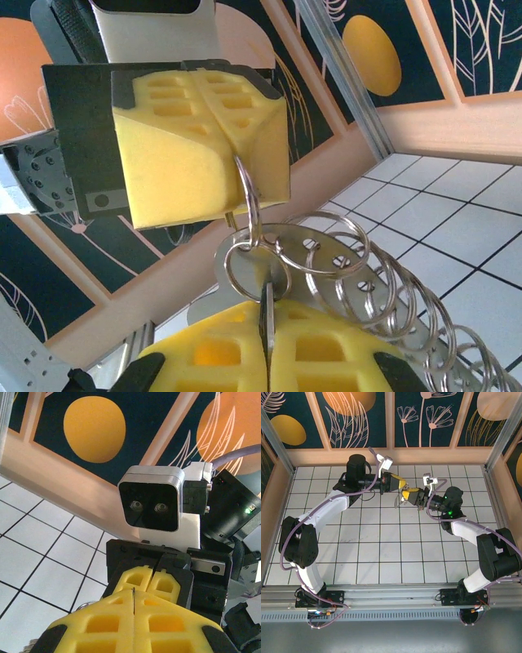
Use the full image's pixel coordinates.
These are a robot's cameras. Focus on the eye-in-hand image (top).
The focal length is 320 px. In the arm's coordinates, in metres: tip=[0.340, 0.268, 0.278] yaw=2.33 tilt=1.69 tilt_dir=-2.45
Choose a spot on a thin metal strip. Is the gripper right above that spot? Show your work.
Thin metal strip: pixel (265, 311)
Where the gripper would land: (268, 318)
Gap right in the image ≈ 0.005 m
Gap up in the image ≈ -0.011 m, after correcting for the viewing angle (in raw pixels, the point is above the landing spot)
Image right, in the arm's axes = (cos(yaw), sin(yaw)) = (cos(2.33), sin(2.33)) = (-0.688, 0.725)
Image up, in the arm's axes = (-sin(yaw), cos(yaw)) = (-0.725, -0.688)
Move = gap right · image right + gap up · image up = 0.005 · (-0.688, 0.725) + (-0.011) · (-0.725, -0.688) = (0.005, 0.011) m
Goal = tip + move = (0.340, 0.268) + (0.005, 0.011) = (0.345, 0.279) m
Distance to move = √(0.005² + 0.011²) = 0.012 m
Lined up (within 0.02 m)? 0.012 < 0.02, so yes
